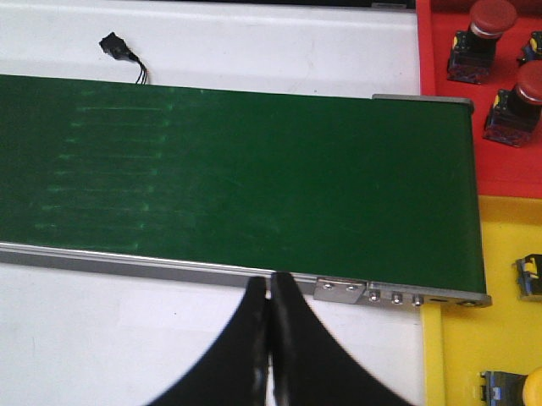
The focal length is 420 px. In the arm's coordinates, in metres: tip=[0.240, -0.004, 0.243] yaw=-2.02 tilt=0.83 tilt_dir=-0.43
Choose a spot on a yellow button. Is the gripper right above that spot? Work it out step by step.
Yellow button: pixel (533, 382)
Going straight down, the gripper lands at: (286, 362)
Gap right in the image ≈ 0.142 m
Gap up in the image ≈ -0.015 m
Image right, in the arm's axes = (cos(yaw), sin(yaw)) = (cos(-2.02), sin(-2.02)) = (-0.434, -0.901)
Image up, in the arm's axes = (-sin(yaw), cos(yaw)) = (0.901, -0.434)
Move = gap right * image right + gap up * image up = 0.142 * (-0.434, -0.901) + (-0.015) * (0.901, -0.434) = (-0.075, -0.121) m
Target = tip + move = (0.240, -0.004) + (-0.075, -0.121) = (0.165, -0.125) m
Length of the move = sqrt((-0.075)^2 + (-0.121)^2) = 0.142 m
Lined up (within 0.02 m)? 0.142 >= 0.02, so no
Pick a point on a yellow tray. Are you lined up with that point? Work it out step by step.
Yellow tray: pixel (467, 342)
Going straight down, the gripper lands at: (286, 362)
Gap right in the image ≈ 0.139 m
Gap up in the image ≈ 0.017 m
Image right, in the arm's axes = (cos(yaw), sin(yaw)) = (cos(-2.02), sin(-2.02)) = (-0.434, -0.901)
Image up, in the arm's axes = (-sin(yaw), cos(yaw)) = (0.901, -0.434)
Move = gap right * image right + gap up * image up = 0.139 * (-0.434, -0.901) + 0.017 * (0.901, -0.434) = (-0.045, -0.133) m
Target = tip + move = (0.240, -0.004) + (-0.045, -0.133) = (0.195, -0.137) m
Length of the move = sqrt((-0.045)^2 + (-0.133)^2) = 0.140 m
Lined up (within 0.02 m)? 0.140 >= 0.02, so no
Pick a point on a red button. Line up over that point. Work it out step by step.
Red button: pixel (494, 16)
Going straight down, the gripper lands at: (286, 362)
Gap right in the image ≈ 0.186 m
Gap up in the image ≈ 0.268 m
Image right, in the arm's axes = (cos(yaw), sin(yaw)) = (cos(-2.02), sin(-2.02)) = (-0.434, -0.901)
Image up, in the arm's axes = (-sin(yaw), cos(yaw)) = (0.901, -0.434)
Move = gap right * image right + gap up * image up = 0.186 * (-0.434, -0.901) + 0.268 * (0.901, -0.434) = (0.161, -0.284) m
Target = tip + move = (0.240, -0.004) + (0.161, -0.284) = (0.401, -0.288) m
Length of the move = sqrt(0.161^2 + (-0.284)^2) = 0.326 m
Already lined up (within 0.02 m)? 0.326 >= 0.02, so no
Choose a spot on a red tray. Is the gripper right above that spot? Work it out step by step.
Red tray: pixel (509, 171)
Going straight down, the gripper lands at: (286, 362)
Gap right in the image ≈ 0.205 m
Gap up in the image ≈ 0.161 m
Image right, in the arm's axes = (cos(yaw), sin(yaw)) = (cos(-2.02), sin(-2.02)) = (-0.434, -0.901)
Image up, in the arm's axes = (-sin(yaw), cos(yaw)) = (0.901, -0.434)
Move = gap right * image right + gap up * image up = 0.205 * (-0.434, -0.901) + 0.161 * (0.901, -0.434) = (0.056, -0.255) m
Target = tip + move = (0.240, -0.004) + (0.056, -0.255) = (0.296, -0.259) m
Length of the move = sqrt(0.056^2 + (-0.255)^2) = 0.261 m
Lined up (within 0.02 m)? 0.261 >= 0.02, so no
